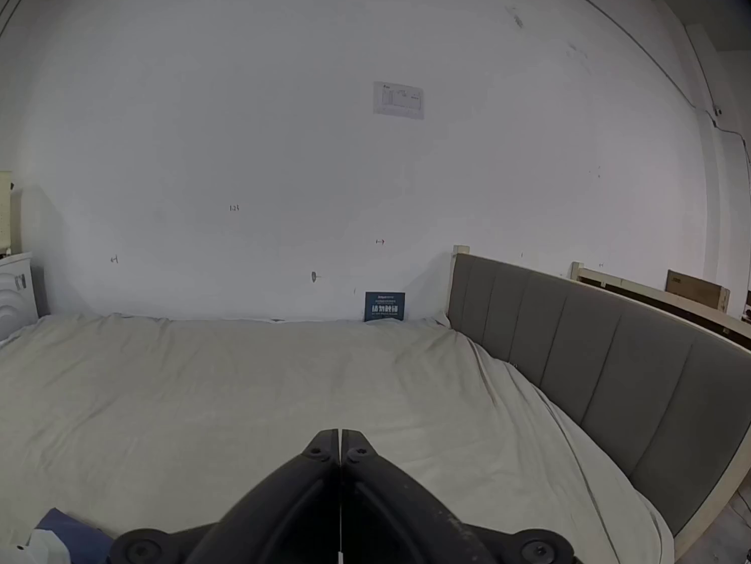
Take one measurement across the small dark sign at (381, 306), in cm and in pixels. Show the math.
Actual size: about 17.5 cm
Edge pixels: (365, 306), (404, 306)
Apparent size = 404 - 365 = 39 px
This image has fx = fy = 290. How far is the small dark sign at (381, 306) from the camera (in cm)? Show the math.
Depth = focal length * actual size / apparent size = 290 * 17.5 / 39 = 130.1 cm
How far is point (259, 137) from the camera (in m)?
1.007
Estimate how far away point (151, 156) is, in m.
0.964
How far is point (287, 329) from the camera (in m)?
1.050
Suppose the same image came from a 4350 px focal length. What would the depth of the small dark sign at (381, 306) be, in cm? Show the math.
Depth = focal length * actual size / apparent size = 4350 * 17.5 / 39 = 1951.9 cm
